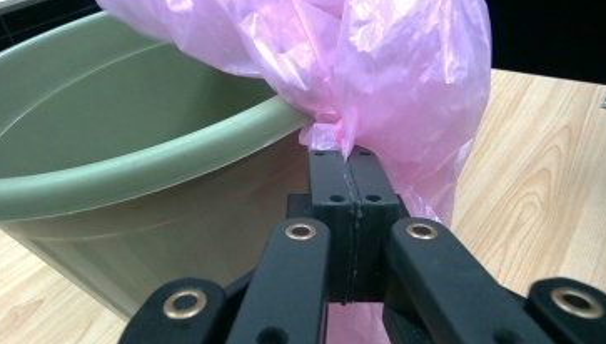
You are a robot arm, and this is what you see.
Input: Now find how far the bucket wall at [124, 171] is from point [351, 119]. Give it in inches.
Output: 2.7 inches or so.
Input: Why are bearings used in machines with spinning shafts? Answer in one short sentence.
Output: They support the shaft and reduce friction as it turns.
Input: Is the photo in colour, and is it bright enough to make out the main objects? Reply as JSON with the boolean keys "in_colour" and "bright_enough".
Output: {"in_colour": true, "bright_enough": true}
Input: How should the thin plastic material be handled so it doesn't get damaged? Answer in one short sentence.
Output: Hold it by a gathered bunch and move it gently so it doesn't snag or tear.
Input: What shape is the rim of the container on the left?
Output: Round, with a rolled edge
